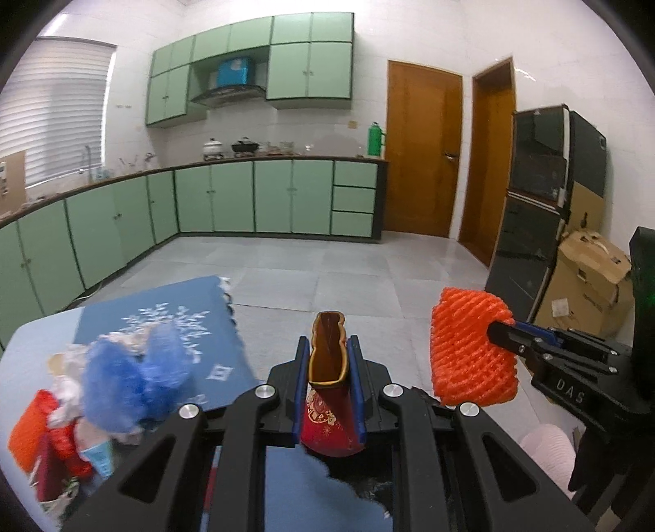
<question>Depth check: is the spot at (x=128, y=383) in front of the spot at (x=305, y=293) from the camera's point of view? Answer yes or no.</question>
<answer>Yes.</answer>
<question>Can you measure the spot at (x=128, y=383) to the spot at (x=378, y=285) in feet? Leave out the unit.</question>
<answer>5</answer>
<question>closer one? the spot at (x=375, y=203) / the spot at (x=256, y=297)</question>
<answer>spot at (x=256, y=297)</answer>
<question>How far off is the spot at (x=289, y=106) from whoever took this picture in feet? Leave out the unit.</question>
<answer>7</answer>
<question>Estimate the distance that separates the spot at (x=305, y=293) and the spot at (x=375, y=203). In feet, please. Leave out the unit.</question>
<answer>4</answer>
